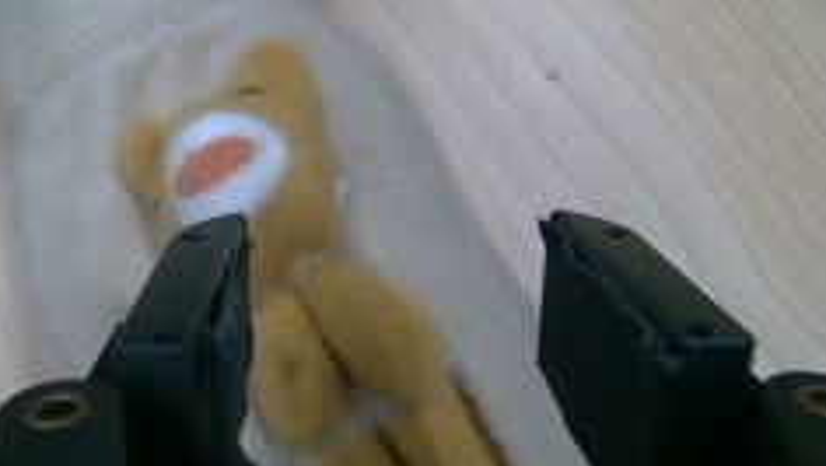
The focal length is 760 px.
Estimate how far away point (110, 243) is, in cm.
14.2
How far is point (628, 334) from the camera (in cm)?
7.7
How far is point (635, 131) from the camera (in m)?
0.19
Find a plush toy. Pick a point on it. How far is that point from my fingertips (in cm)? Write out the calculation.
Where the fingertips would meet: pixel (394, 279), depth ≈ 11.2 cm
Plush toy: pixel (358, 401), depth ≈ 13.8 cm
Ahead = object depth - fingertip depth = 13.8 - 11.2 = 2.6 cm
Right of the fingertips ≈ -0.4 cm
Down from the fingertips ≈ 2.4 cm
Straight-line distance = √(ahead² + right² + down²) = √(2.6² + (-0.4)² + 2.4²) = 3.6 cm
